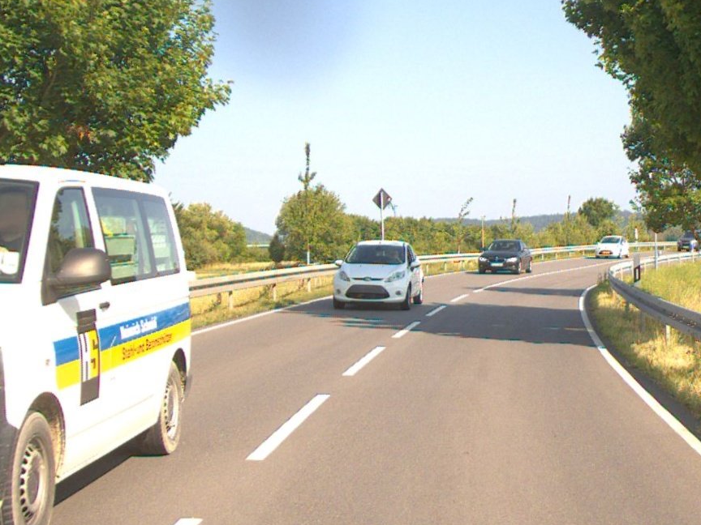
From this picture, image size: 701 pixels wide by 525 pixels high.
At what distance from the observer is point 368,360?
17.1 meters

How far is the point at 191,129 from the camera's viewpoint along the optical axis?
2344 centimetres

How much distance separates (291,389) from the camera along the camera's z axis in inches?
540

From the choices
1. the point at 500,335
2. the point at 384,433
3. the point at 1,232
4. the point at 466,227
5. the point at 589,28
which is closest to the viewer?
the point at 1,232

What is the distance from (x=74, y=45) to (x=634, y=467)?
14.0 meters

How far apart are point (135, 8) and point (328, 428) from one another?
13476 mm

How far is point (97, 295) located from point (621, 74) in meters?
13.8

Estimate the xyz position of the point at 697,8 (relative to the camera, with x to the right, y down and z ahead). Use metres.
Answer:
(5.19, -3.64, 19.17)

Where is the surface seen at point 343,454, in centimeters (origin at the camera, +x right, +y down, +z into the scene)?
(-5, 132, 953)

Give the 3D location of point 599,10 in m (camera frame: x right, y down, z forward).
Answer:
(4.43, -4.31, 23.03)

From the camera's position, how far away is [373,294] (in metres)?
29.6

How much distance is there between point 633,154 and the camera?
36499 mm

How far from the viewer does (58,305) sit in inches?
289

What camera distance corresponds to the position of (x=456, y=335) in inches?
858

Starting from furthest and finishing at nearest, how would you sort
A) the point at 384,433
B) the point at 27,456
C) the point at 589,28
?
1. the point at 589,28
2. the point at 384,433
3. the point at 27,456

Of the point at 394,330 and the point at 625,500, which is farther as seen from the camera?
the point at 394,330

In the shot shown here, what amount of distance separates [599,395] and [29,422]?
7458 millimetres

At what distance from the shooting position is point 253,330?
22498 millimetres

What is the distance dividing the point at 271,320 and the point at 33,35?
257 inches

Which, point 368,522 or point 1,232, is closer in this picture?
point 368,522

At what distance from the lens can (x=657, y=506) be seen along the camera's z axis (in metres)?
7.60

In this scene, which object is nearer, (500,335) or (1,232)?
(1,232)

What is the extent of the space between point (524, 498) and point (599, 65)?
13294 mm
